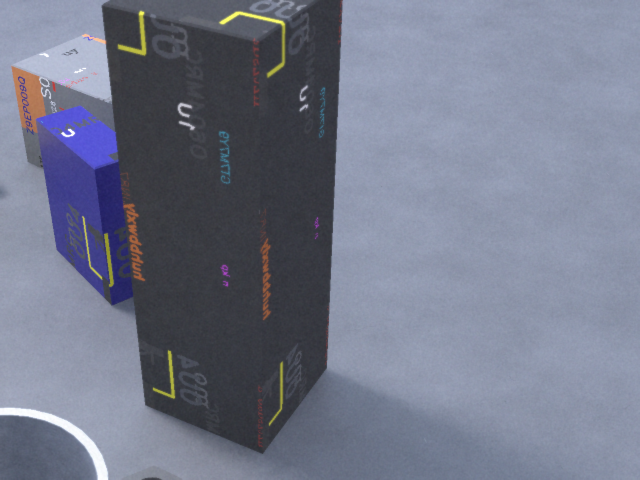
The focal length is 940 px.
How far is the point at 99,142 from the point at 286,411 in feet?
0.555

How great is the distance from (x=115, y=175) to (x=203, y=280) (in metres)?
0.114

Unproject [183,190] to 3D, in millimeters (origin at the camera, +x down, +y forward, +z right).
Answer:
(-19, 365, -53)

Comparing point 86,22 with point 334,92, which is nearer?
point 334,92

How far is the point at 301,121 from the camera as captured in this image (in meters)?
0.363

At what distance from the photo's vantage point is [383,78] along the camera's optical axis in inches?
30.00

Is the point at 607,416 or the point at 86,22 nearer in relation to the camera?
the point at 607,416

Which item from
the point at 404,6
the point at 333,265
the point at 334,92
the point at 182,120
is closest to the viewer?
the point at 182,120

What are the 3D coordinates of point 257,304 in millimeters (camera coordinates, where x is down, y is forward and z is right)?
(26, 379, -25)

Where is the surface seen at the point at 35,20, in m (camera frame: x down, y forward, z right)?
(-0.197, 0.842, -0.255)

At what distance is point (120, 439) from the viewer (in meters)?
0.434

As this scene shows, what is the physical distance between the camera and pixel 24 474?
1.094 feet

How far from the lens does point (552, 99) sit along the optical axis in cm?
73.9

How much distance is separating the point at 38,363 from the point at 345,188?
23.7cm

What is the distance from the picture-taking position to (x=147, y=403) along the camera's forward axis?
449 millimetres

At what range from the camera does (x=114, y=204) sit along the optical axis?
1.578 feet

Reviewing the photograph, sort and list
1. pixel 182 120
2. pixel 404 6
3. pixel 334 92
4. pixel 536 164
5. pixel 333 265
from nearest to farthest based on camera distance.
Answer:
1. pixel 182 120
2. pixel 334 92
3. pixel 333 265
4. pixel 536 164
5. pixel 404 6

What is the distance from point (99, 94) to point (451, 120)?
0.271 metres

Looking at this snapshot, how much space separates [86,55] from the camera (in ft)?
2.000

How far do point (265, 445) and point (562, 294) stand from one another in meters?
0.204

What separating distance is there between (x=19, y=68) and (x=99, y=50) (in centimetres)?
5.4

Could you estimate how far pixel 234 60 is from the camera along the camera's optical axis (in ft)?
1.057
